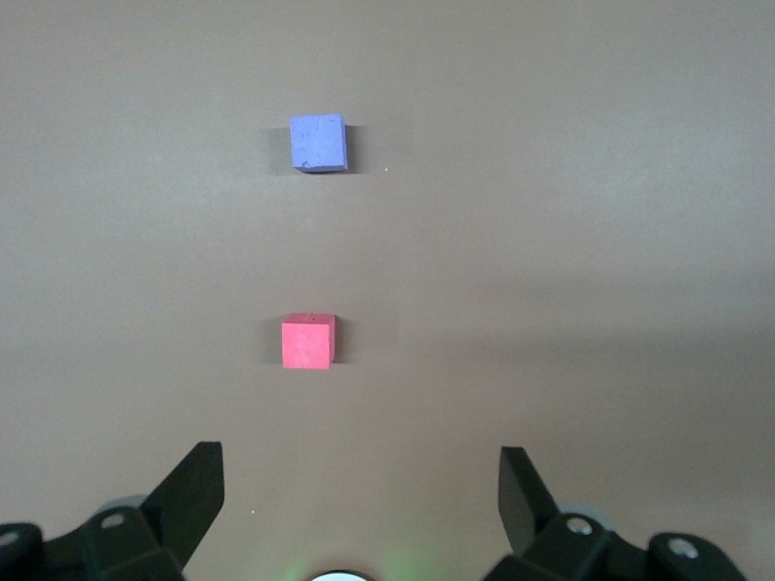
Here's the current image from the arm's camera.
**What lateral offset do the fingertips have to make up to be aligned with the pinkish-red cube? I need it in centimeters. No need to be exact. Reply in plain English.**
10 cm left, more or less.

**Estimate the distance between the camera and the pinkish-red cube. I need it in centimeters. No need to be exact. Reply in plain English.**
59 cm, roughly.

